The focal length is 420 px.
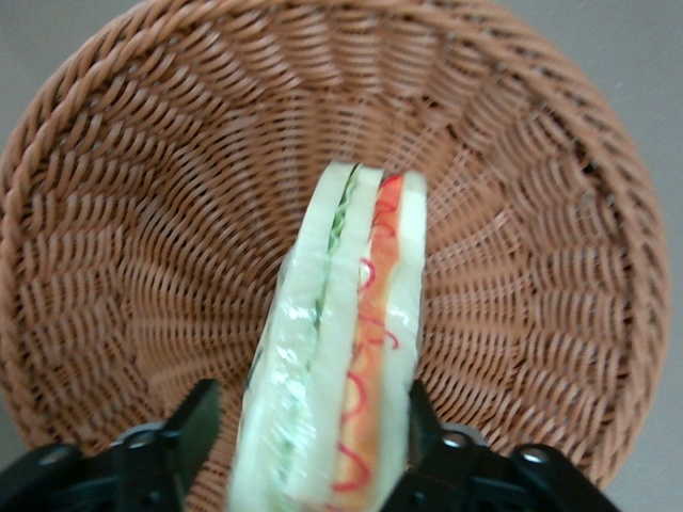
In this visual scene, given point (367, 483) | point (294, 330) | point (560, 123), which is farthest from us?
point (560, 123)

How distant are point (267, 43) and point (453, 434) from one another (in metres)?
0.163

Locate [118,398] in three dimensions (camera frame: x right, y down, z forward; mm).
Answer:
(-120, 73, 219)

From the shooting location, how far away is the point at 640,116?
0.670 ft

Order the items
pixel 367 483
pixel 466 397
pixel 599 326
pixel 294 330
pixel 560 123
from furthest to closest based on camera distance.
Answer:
pixel 466 397, pixel 599 326, pixel 560 123, pixel 294 330, pixel 367 483

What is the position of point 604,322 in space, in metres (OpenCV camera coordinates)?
(0.115, 0.027, 0.182)

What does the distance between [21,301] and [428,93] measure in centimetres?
20.6

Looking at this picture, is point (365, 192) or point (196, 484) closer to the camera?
point (365, 192)

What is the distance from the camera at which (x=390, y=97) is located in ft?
0.645

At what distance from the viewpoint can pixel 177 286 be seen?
21.6 centimetres

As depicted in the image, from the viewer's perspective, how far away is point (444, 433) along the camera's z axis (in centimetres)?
11.4

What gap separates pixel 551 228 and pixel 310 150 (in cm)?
12.1

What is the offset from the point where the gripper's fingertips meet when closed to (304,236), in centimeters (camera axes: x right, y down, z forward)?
(-0.4, -6.3, 0.6)

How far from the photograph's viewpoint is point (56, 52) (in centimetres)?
21.3

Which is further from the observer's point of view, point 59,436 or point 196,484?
point 196,484

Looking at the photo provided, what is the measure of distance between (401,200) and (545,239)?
0.076 meters

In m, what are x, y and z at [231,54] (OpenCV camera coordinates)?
(-0.048, -0.088, 0.176)

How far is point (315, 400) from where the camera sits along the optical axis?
12.9 centimetres

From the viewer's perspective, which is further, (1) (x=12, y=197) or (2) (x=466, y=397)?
(2) (x=466, y=397)

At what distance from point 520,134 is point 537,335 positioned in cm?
10.2

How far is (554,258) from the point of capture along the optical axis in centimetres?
19.8

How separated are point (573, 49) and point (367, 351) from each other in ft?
0.591

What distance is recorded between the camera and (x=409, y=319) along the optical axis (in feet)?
0.496

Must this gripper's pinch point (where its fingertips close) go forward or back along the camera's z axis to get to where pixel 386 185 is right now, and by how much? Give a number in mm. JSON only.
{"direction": "forward", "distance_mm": 26}

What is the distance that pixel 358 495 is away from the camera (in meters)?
0.118

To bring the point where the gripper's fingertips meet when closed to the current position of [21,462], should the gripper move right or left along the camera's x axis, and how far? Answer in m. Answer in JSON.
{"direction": "left", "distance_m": 0.067}

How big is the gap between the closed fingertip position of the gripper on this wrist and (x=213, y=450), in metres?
0.105
